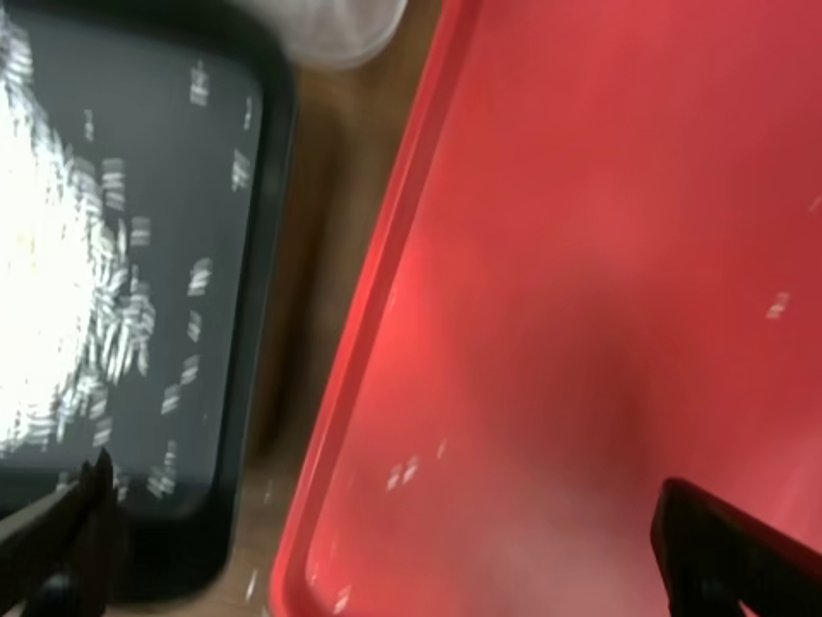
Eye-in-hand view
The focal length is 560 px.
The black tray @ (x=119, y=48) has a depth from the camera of 17 centimetres.
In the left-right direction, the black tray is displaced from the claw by 8 centimetres left.
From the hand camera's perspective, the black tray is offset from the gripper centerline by 7 centimetres up.
